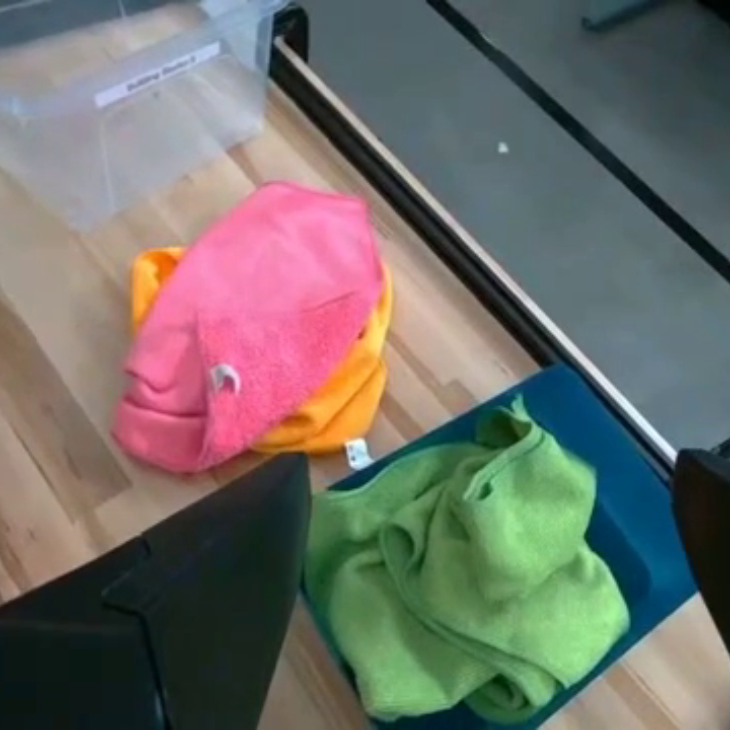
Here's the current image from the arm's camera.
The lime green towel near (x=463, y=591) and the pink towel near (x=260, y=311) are 10.1 in apart.
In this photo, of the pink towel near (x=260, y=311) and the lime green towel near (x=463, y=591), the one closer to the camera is the lime green towel.
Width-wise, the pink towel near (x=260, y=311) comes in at 5.7 in.
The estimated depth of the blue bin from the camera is 19.1 in.
